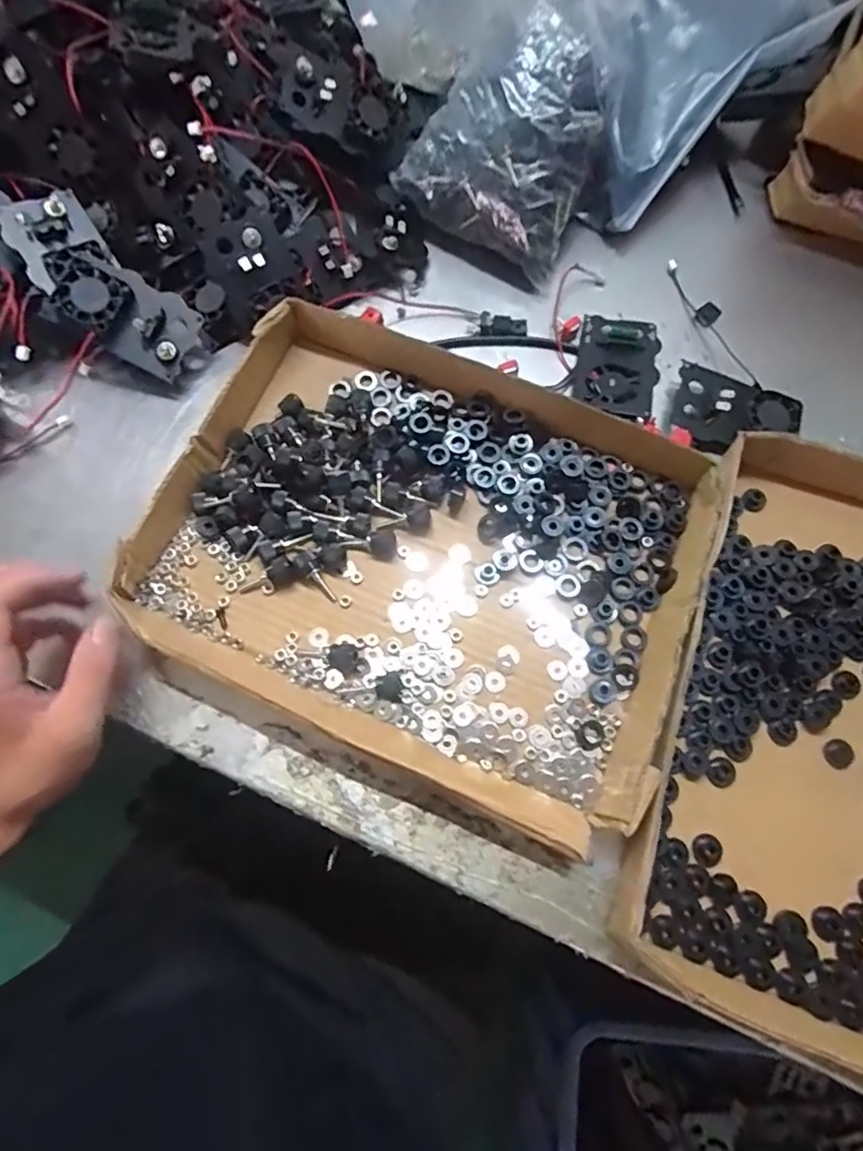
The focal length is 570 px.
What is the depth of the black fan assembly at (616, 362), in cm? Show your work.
Edge pixels: (621, 319), (622, 418)
Physical span ≈ 7.1 cm
Span in the image = √((622 − 621)² + (418 − 319)²) = 99 px
Depth = focal length × physical span / span in the image = 570 × 7.1 / 99 = 40.9 cm
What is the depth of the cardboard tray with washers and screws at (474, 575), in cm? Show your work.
Edge pixels: (123, 540), (657, 783)
Physical span ≈ 36.0 cm
Span in the image = √((657 − 123)² + (783 − 540)²) = 587 px
Depth = focal length × physical span / span in the image = 570 × 36.0 / 587 = 35.0 cm
